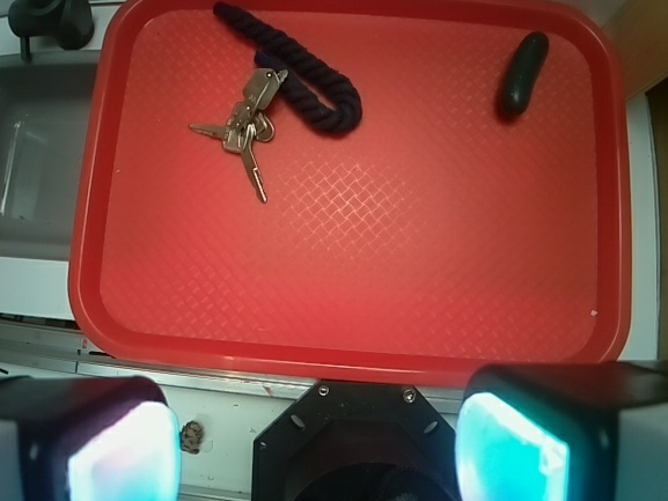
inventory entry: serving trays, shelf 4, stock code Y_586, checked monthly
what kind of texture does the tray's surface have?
it has a raised crisscross diamond pattern.
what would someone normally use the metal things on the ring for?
they're normally used to open and close locks.
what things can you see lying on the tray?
keys, a dark rope, a dark green cucumber-like object
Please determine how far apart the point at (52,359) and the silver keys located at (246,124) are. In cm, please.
around 24.4 cm
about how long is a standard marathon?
about 42 km
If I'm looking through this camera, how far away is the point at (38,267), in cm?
around 28.7 cm
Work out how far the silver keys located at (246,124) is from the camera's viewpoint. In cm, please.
around 29.1 cm
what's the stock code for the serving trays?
Y_586
